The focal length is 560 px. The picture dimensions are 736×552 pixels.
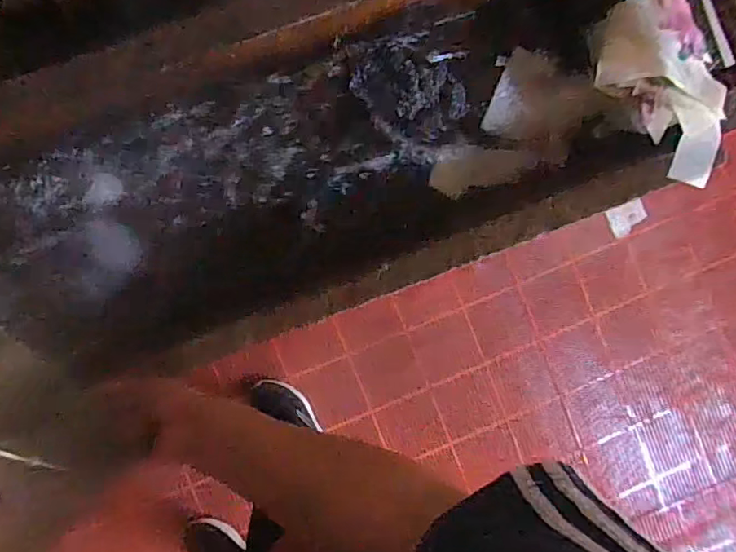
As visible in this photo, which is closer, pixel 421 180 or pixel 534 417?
pixel 421 180

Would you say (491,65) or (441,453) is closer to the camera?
(491,65)

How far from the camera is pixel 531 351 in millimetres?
1378

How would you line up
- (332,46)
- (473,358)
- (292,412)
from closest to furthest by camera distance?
(332,46)
(292,412)
(473,358)

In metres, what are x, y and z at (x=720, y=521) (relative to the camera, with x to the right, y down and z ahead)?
(0.880, 0.618, 1.536)

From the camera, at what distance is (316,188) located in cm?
76.7

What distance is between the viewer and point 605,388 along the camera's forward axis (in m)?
1.440

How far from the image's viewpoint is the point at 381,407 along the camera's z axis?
4.314ft

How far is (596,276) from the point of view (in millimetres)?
1383

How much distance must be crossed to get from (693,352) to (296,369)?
0.963 m

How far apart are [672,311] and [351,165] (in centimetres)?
104.5

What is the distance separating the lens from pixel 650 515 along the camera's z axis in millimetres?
1512

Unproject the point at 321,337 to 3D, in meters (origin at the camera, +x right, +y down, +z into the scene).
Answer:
(-0.114, 0.139, 1.288)

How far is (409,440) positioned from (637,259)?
700 mm

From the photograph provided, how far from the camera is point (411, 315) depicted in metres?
1.328

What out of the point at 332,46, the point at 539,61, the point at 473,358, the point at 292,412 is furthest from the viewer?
the point at 473,358

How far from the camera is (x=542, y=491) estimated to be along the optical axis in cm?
32.9

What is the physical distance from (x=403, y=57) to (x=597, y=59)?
247 mm

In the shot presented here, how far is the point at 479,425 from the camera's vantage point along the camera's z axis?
133.9 cm

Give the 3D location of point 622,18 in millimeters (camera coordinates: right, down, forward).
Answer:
(313, -324, 734)

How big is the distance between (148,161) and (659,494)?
57.84 inches

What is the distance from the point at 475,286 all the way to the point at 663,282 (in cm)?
46.8

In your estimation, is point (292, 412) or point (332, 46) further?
point (292, 412)
